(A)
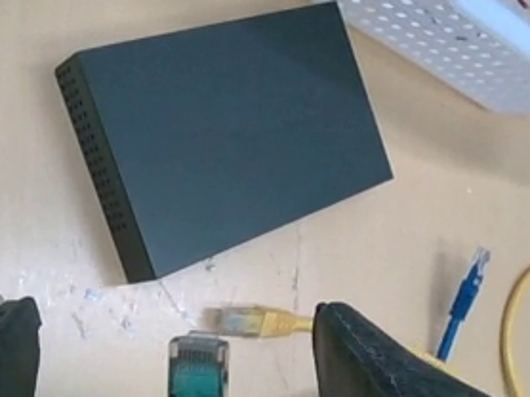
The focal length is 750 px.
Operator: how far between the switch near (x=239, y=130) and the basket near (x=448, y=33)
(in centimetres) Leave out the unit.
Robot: 12.7
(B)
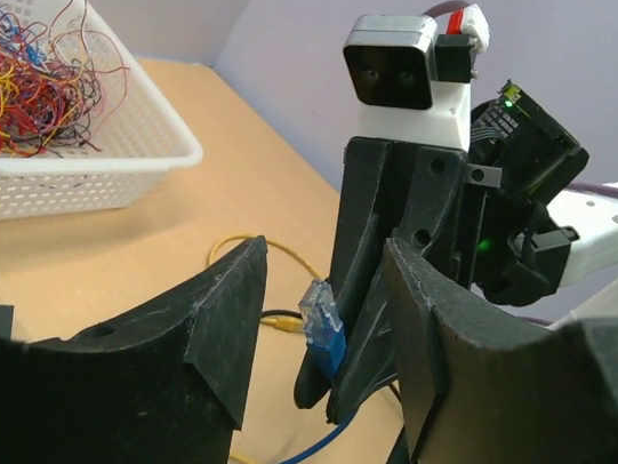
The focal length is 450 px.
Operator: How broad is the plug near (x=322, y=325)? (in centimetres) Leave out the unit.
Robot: 1.4
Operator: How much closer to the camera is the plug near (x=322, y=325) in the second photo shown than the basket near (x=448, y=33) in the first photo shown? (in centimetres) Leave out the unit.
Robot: 22.7
